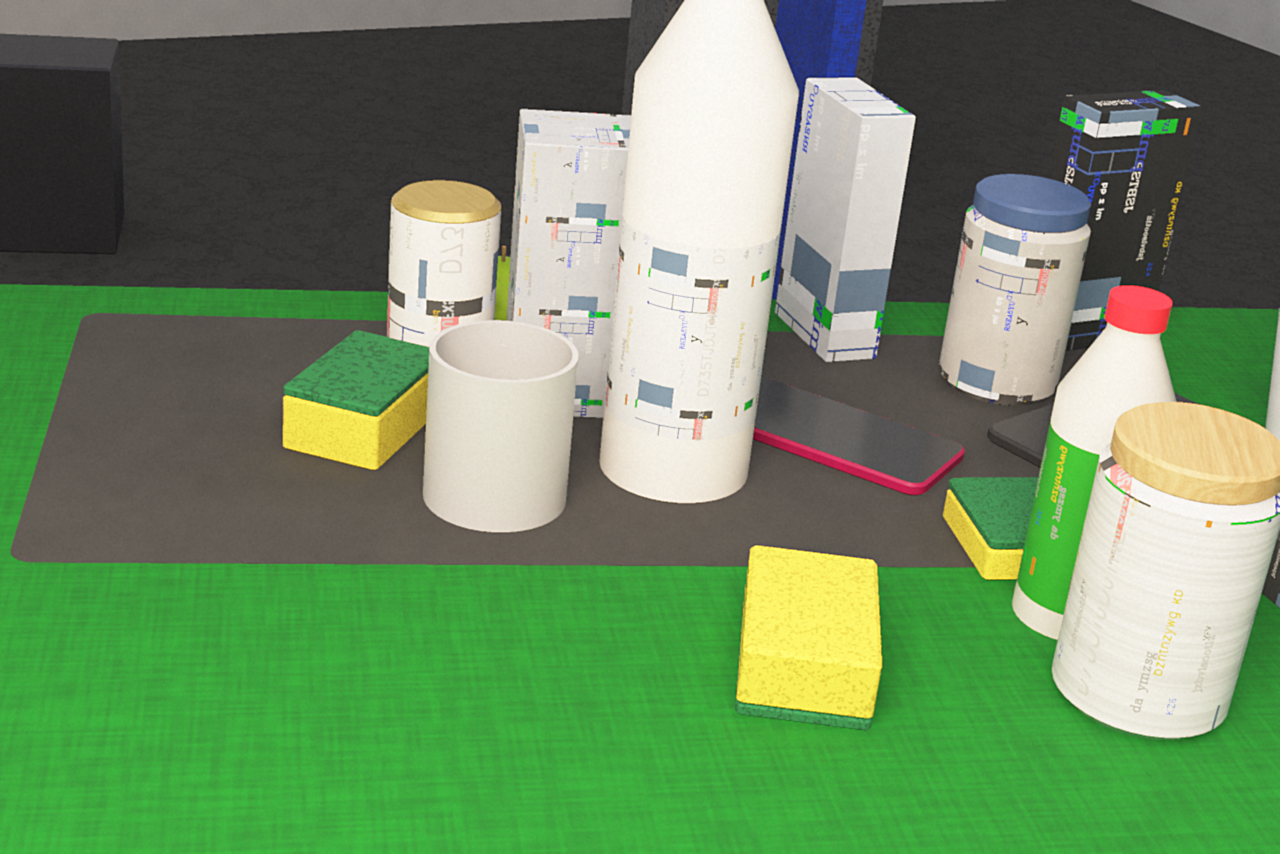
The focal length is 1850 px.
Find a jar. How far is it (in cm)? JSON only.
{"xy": [1015, 289], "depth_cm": 117.5}
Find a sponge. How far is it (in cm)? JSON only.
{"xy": [809, 639], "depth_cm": 87.1}
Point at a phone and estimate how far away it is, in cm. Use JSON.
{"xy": [852, 439], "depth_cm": 113.2}
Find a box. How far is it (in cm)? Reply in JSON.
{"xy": [1123, 190], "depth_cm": 126.5}
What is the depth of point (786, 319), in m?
1.304
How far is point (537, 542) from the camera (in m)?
1.002
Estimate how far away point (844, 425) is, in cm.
114.8
